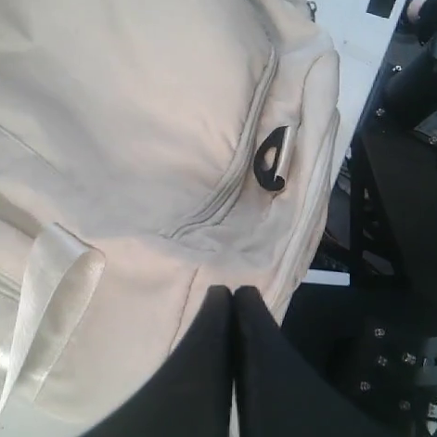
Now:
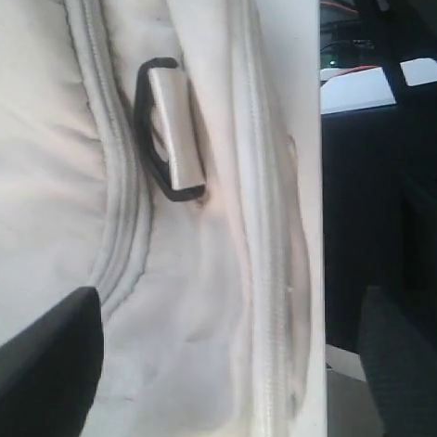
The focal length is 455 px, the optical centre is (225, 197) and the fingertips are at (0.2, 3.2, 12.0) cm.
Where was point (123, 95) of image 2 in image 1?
[255, 137]
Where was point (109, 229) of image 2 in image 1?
[213, 195]
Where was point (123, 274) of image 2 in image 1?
[210, 217]
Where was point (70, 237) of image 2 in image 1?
[188, 191]
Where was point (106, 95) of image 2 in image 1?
[251, 133]
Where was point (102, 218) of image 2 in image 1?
[212, 189]
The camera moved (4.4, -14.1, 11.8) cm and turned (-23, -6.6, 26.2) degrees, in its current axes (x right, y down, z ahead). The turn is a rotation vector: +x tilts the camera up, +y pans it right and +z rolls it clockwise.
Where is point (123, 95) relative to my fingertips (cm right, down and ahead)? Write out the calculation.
Same point in image 1: (255, 137)
Lens distortion: small
Without the rotation = (255, 137) rotated by (23, 6.6, -26.2) degrees = (235, -88)
Parallax in y = -88 - 95 = -183 px
Pixels from centre = -88 - 197 = -285 px
Depth = (focal length × move down - pixels from centre × move ahead) / parallax = (455 × (-14.1) - (-285) × 11.8) / (-183) = (-6415.5 - (-3363)) / (-183) = -3052.5 / (-183) = 16.7 cm
Right of the camera = (x - centre x) × depth / focal length = (123 - 225) × 16.7 / 455 = -3.7 cm
Down from the camera = (y - centre y) × depth / focal length = (95 - 197) × 16.7 / 455 = -3.7 cm
Offset = (right, down, depth) - fingertips = (-3.7, -3.7, 16.7) - (0.2, 3.2, 12.0) = (-3.9, -6.9, 4.7) cm
Between the fingers? no
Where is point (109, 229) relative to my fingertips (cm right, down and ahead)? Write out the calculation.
Same point in image 1: (213, 195)
Lens distortion: small
Without the rotation = (213, 195) rotated by (23, 6.6, -26.2) degrees = (222, 2)
Parallax in y = 2 - 229 = -227 px
Pixels from centre = 2 - 197 = -195 px
Depth = (focal length × move down - pixels from centre × move ahead) / parallax = (455 × (-14.1) - (-195) × 11.8) / (-227) = (-6415.5 - (-2301)) / (-227) = -4114.5 / (-227) = 18.1 cm
Right of the camera = (x - centre x) × depth / focal length = (109 - 225) × 18.1 / 455 = -4.6 cm
Down from the camera = (y - centre y) × depth / focal length = (229 - 197) × 18.1 / 455 = 1.3 cm
Offset = (right, down, depth) - fingertips = (-4.6, 1.3, 18.1) - (0.2, 3.2, 12.0) = (-4.8, -1.9, 6.1) cm
Between the fingers? no
